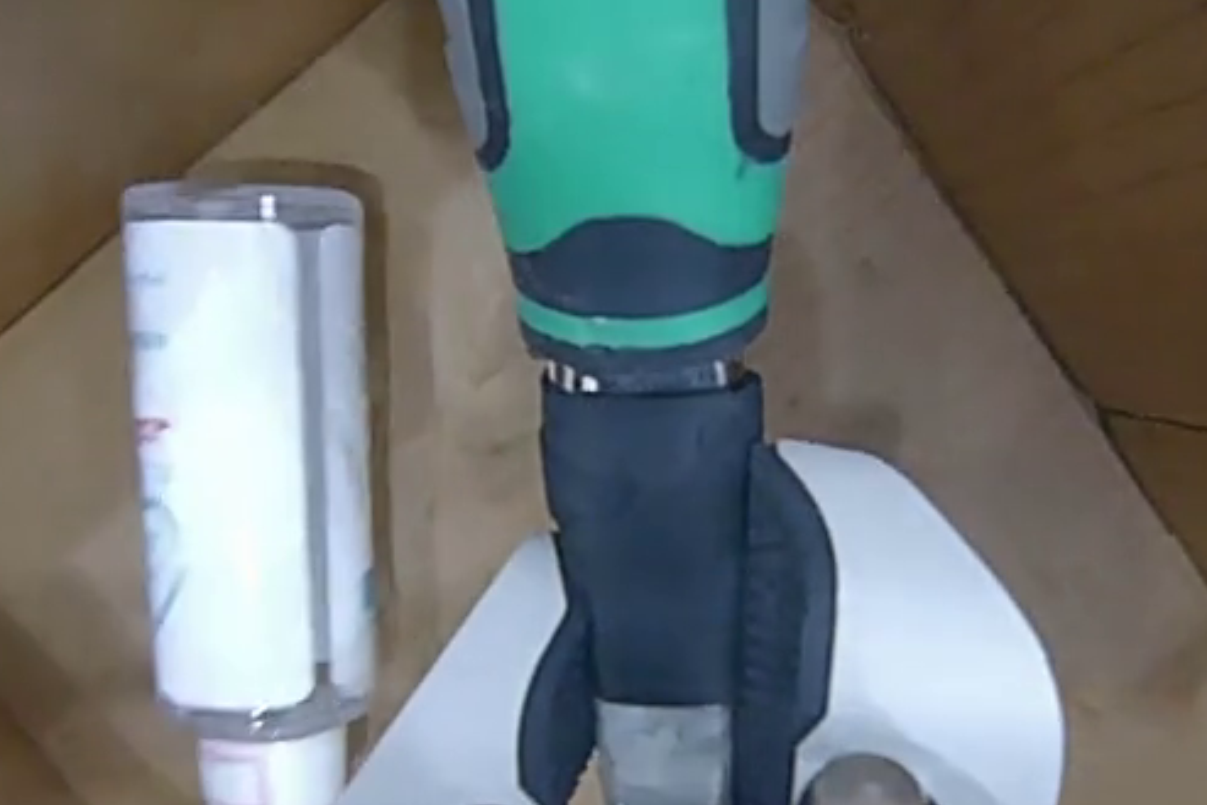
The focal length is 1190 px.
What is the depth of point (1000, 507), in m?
0.250
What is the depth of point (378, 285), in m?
0.238
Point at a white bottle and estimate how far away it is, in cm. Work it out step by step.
Pixel: (241, 275)
Opposite edges: (147, 565), (372, 557)
Apparent size = sqrt((372 - 147)^2 + (565 - 557)^2) = 225 px
Actual size ≈ 3.9 cm
Distance from the camera = focal length * actual size / apparent size = 1190 * 3.9 / 225 = 20.6 cm
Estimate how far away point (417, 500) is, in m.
0.248
